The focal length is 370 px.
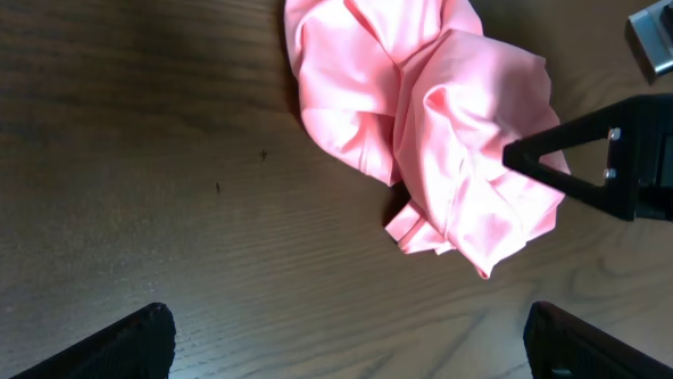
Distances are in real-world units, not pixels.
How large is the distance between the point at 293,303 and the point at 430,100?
0.17m

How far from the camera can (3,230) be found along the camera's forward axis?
183mm

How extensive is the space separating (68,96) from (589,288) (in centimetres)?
52.7

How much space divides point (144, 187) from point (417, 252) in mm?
209

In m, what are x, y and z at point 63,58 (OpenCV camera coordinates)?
(-0.151, -0.072, 0.204)

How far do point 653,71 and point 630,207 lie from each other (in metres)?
0.09

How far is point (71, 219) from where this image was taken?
197 millimetres

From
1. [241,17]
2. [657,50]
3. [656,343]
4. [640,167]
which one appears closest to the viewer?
[640,167]

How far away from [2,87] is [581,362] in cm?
26.3

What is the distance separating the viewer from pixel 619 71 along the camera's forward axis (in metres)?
0.53

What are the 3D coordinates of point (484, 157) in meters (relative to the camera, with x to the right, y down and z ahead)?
(0.106, -0.023, 0.262)

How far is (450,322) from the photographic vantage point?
31.8 centimetres

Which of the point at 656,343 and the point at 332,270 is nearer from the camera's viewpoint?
the point at 332,270

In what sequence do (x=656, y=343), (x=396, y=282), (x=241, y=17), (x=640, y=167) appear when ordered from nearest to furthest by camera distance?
(x=640, y=167), (x=241, y=17), (x=396, y=282), (x=656, y=343)

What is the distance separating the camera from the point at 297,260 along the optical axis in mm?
256

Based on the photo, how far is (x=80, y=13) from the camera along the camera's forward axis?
0.690 ft

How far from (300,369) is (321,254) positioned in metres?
0.08

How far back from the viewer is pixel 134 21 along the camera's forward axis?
224 mm

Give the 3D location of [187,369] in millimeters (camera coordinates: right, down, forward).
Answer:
(-87, 105, 215)

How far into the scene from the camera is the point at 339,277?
27.0 centimetres

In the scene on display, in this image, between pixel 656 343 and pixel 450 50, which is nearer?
pixel 450 50

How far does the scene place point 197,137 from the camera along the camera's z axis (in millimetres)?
234

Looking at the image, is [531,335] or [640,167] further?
[640,167]
